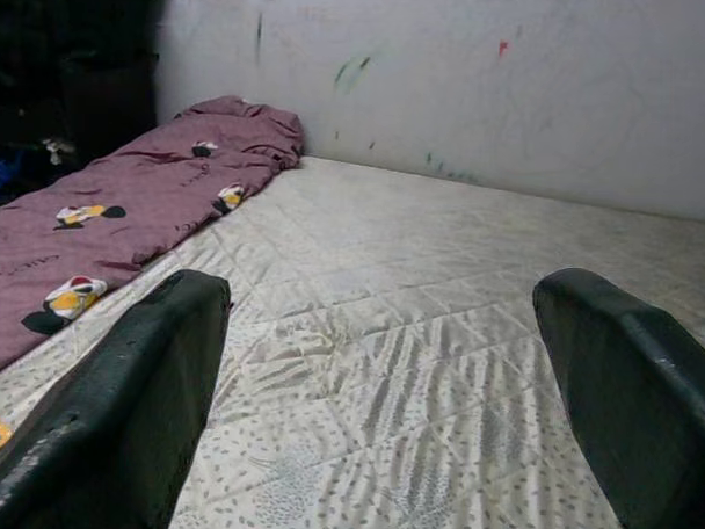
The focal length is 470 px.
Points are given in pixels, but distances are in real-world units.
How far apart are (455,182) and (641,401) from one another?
4.511 feet

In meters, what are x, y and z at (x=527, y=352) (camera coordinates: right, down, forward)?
(0.269, 0.135, 0.732)

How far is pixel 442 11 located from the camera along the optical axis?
1.23 m

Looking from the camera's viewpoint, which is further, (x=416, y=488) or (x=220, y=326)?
(x=416, y=488)

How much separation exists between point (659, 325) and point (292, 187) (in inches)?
47.46

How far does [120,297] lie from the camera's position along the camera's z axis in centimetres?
76.4

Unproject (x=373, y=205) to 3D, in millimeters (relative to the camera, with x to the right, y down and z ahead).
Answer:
(53, -146, 1180)

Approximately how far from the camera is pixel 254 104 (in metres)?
1.47

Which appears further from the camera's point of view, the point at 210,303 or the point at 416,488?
the point at 416,488

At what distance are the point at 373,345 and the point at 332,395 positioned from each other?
12.1cm

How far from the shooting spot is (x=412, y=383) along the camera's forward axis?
0.65 metres

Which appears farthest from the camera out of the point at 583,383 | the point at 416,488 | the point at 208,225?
the point at 208,225

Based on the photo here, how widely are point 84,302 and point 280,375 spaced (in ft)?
1.12

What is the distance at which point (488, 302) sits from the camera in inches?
33.16

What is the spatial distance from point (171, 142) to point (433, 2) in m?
0.80

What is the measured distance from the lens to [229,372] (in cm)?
63.6

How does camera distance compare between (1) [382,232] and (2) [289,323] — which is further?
(1) [382,232]

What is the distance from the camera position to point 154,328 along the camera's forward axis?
72 millimetres

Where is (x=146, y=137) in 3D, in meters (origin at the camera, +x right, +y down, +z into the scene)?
(-0.580, -0.358, 1.320)

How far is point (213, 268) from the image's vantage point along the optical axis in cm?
86.0

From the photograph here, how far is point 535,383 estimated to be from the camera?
671mm

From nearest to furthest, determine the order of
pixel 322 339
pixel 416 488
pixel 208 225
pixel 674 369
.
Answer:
pixel 674 369 < pixel 416 488 < pixel 322 339 < pixel 208 225

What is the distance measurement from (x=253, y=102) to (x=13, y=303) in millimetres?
989
